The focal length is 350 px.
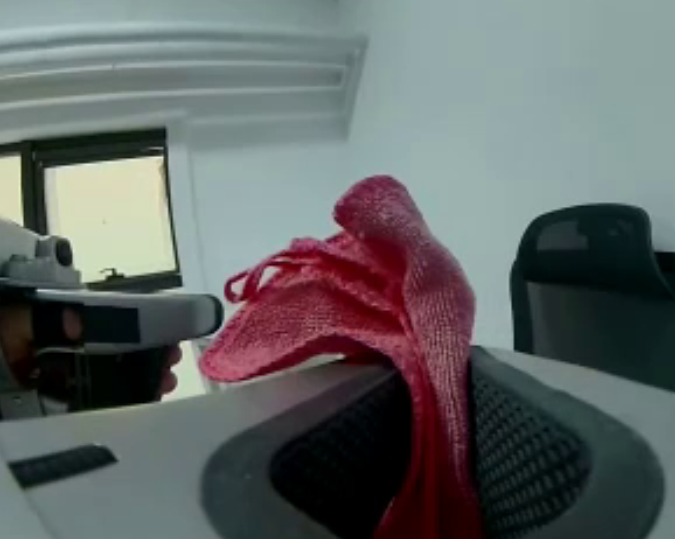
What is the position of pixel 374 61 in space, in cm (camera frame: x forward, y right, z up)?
(159.9, 14.4, 104.8)

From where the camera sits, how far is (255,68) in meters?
1.91

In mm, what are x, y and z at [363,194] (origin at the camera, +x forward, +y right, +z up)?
(108, 7, 23)

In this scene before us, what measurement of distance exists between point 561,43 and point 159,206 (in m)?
2.29

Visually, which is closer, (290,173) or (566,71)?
(566,71)

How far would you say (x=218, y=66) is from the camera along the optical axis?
70.32 inches

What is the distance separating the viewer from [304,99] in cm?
210.7

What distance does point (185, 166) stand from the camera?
195.2 cm

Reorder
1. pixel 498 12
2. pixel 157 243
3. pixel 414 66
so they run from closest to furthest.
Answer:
pixel 498 12
pixel 414 66
pixel 157 243

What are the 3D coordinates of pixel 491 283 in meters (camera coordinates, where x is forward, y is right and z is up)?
(1.130, 0.509, -0.064)

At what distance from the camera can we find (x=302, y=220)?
87.64 inches

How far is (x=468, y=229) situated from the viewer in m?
1.19

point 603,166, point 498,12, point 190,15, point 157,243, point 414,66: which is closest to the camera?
point 603,166

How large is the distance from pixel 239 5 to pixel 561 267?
2.23 meters

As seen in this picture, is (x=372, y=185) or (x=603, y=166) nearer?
(x=372, y=185)

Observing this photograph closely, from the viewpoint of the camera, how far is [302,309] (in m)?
0.12

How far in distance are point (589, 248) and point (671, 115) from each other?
33.0cm

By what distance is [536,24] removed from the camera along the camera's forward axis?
0.67 meters

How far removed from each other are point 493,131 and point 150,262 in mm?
2108

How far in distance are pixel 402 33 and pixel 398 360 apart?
160.3 cm

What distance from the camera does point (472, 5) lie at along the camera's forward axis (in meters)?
0.87

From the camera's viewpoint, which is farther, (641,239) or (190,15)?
(190,15)

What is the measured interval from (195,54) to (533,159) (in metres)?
1.71
